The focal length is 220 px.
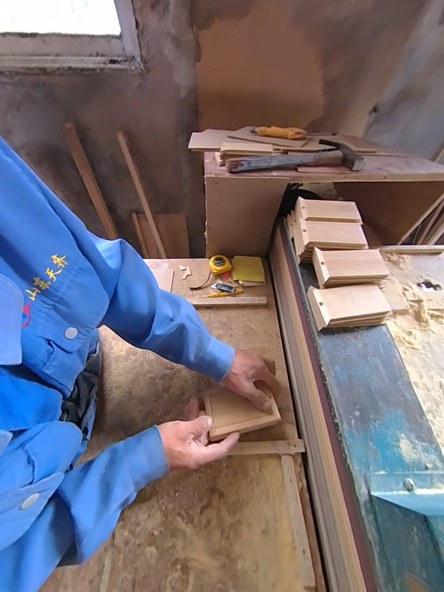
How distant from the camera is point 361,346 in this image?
369 millimetres

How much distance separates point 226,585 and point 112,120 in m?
1.38

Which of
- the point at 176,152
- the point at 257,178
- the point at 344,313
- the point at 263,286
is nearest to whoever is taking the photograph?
the point at 344,313

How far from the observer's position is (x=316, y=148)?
22.25 inches

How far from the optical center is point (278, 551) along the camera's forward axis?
0.35m

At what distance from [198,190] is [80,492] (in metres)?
1.18

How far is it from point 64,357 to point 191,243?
1297 mm

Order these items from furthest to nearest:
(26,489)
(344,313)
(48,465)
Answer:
(344,313), (48,465), (26,489)

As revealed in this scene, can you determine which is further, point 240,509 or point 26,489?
point 240,509

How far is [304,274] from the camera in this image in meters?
0.45

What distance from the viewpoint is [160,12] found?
68.8 cm

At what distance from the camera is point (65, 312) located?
264 millimetres

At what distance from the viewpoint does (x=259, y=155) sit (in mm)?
502

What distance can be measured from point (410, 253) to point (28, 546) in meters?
0.96

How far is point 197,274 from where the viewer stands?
2.108 feet

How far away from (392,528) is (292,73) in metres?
1.17

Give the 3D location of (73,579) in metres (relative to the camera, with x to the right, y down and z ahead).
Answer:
(-0.222, 0.426, 0.336)

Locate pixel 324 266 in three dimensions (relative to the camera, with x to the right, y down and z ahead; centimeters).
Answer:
(18.2, -5.2, 39.7)

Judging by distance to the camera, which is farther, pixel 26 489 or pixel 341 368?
pixel 341 368

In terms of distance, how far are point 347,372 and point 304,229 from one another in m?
0.27

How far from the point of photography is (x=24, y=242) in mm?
214

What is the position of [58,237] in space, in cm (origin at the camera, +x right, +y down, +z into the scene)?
(-18.0, -6.4, 24.5)

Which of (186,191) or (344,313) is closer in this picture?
(344,313)
